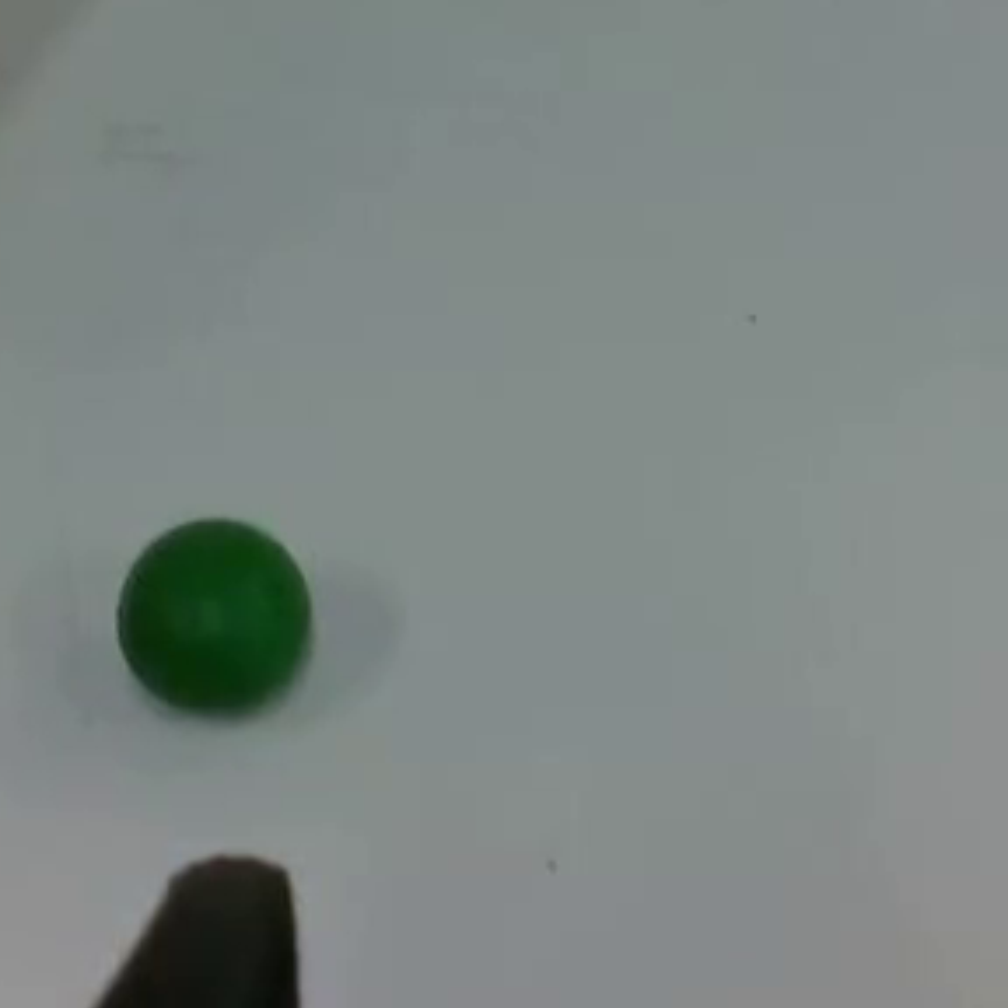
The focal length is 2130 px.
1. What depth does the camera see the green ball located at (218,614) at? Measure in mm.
474
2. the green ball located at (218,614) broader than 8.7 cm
no
